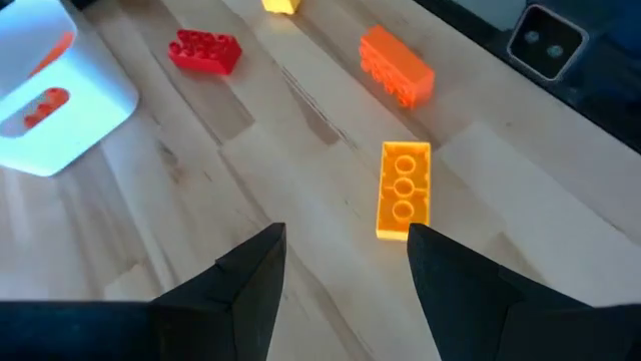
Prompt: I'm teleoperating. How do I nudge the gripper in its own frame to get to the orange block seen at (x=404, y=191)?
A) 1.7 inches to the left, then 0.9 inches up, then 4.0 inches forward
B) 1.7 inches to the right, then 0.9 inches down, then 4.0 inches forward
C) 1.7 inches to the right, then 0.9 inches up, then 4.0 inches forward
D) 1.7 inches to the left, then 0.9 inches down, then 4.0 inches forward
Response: B

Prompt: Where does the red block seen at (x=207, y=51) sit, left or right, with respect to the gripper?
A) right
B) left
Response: B

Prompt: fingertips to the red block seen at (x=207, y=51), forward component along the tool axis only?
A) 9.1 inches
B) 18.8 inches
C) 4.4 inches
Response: A

